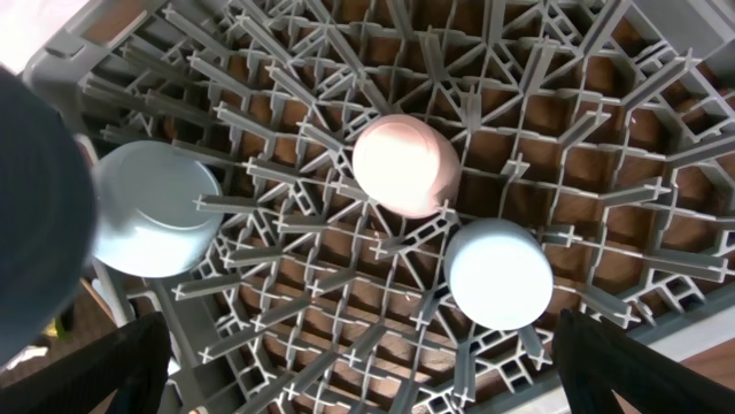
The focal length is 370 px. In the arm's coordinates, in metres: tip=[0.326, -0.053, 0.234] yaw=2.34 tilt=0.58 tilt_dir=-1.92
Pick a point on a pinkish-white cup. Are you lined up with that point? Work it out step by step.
Pinkish-white cup: pixel (404, 156)
Going straight down, the gripper lands at: (440, 271)
Gap right in the image ≈ -0.013 m
Gap up in the image ≈ 0.078 m
Image right, in the arm's axes = (cos(yaw), sin(yaw)) = (cos(2.34), sin(2.34)) = (-0.696, 0.718)
Image up, in the arm's axes = (-sin(yaw), cos(yaw)) = (-0.718, -0.696)
Move = gap right · image right + gap up · image up = -0.013 · (-0.696, 0.718) + 0.078 · (-0.718, -0.696) = (-0.047, -0.064) m
Target = tip + move = (0.326, -0.053) + (-0.047, -0.064) = (0.279, -0.117) m
Length of the move = √((-0.047)² + (-0.064)²) = 0.079 m
Lined up (within 0.02 m)? 0.079 ≥ 0.02, so no
